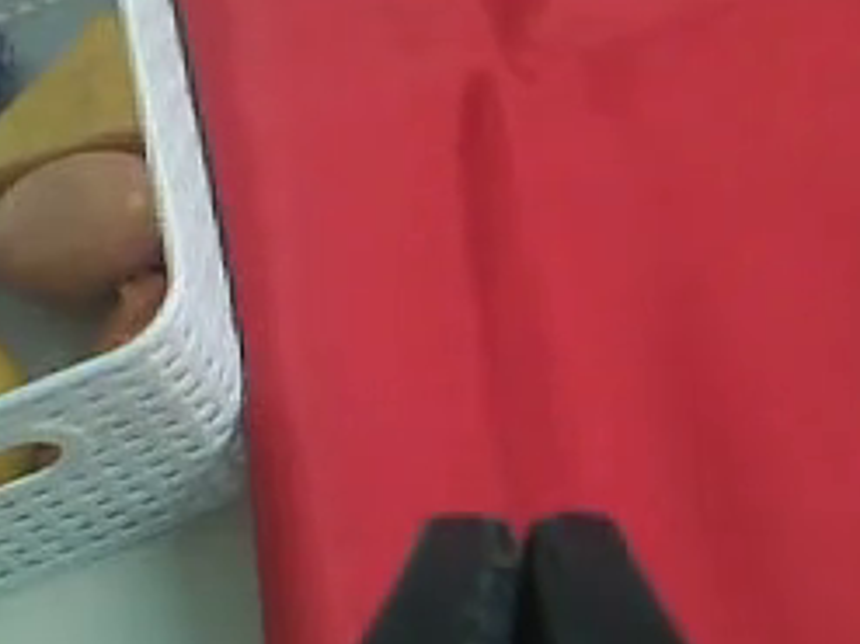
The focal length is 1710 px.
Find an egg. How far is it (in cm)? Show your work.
Position in the image: (71, 231)
Edges: (57, 163), (81, 303)
Apparent size = sqrt((81 - 57)^2 + (303 - 163)^2) = 142 px
Real size: about 3.9 cm
Distance = focal length * real size / apparent size = 1710 * 3.9 / 142 = 47.0 cm
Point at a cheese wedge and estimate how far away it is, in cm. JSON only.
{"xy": [78, 109], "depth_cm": 48.2}
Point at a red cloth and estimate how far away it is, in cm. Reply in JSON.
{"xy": [799, 130], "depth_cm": 44.9}
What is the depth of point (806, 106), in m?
0.45
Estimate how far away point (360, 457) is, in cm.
40.7
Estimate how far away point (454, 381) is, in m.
0.42
